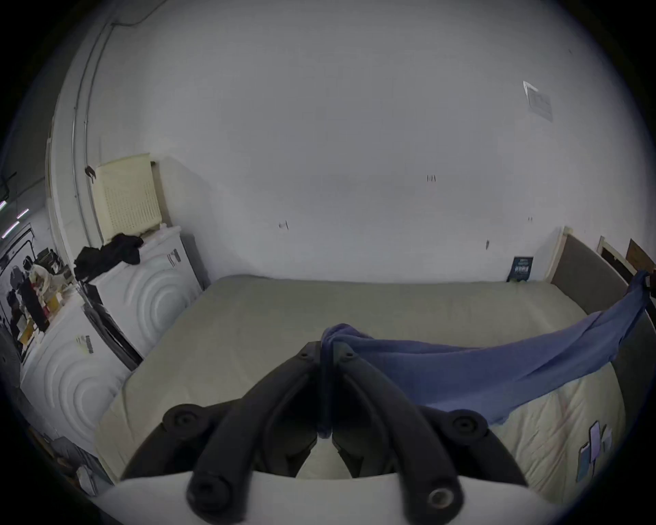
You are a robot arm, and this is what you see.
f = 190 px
the camera and the spot at pixel <422, 279> more than 40 cm apart?
Yes.

How far does the camera sit from the spot at pixel <215, 228>?
I'd estimate 93.6 cm.

The spot at pixel <422, 279> from the spot at pixel <215, 228>, distance?
Estimated: 110.6 cm.

